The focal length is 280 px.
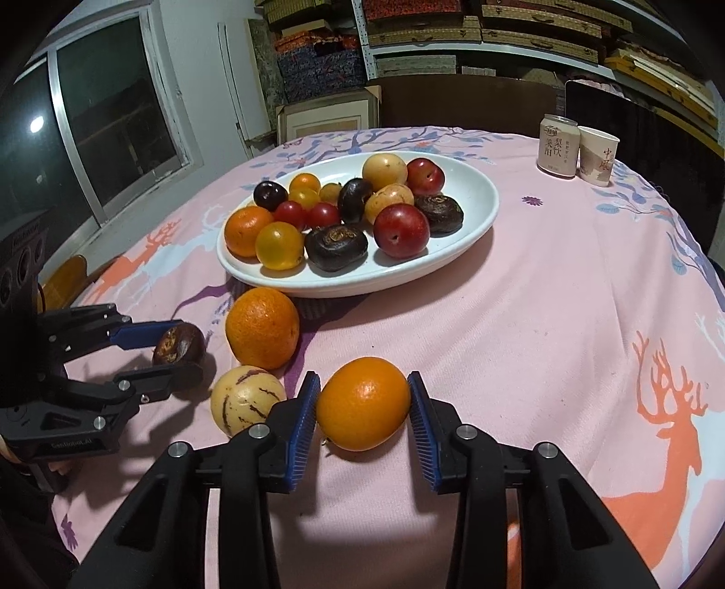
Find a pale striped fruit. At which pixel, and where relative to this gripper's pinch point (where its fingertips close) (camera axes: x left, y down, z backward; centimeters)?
[247, 399], offset (5.5, 0.5, 1.3)

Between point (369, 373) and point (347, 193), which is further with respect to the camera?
point (347, 193)

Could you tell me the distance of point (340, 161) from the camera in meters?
0.323

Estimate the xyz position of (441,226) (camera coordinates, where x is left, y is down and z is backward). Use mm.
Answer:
(-59, -64, -204)

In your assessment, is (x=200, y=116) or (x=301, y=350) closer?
(x=301, y=350)

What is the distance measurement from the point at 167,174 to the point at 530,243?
5.051 ft

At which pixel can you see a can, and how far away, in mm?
[558, 145], 270 mm

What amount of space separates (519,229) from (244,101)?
1.644 m

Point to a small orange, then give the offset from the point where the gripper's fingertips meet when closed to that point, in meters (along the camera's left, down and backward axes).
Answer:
[362, 403], offset (0.002, -0.002, 0.031)

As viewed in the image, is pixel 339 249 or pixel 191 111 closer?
pixel 339 249

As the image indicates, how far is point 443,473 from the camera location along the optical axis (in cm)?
6.5

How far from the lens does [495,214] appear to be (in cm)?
17.4

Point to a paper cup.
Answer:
[597, 156]

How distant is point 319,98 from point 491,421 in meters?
1.594

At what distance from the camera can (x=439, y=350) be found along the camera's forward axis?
15.0 cm

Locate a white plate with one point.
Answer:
[476,212]

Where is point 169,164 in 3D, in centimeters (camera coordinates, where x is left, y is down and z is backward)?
(99.2, -73.5, -102.1)

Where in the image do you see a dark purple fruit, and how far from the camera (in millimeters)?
(179, 344), 139 millimeters

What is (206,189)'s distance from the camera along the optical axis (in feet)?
1.501

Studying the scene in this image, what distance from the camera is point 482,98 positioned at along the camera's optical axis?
0.881 meters

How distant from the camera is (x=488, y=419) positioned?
11.7cm

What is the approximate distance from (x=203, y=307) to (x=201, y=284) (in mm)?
38

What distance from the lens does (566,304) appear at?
0.152 meters
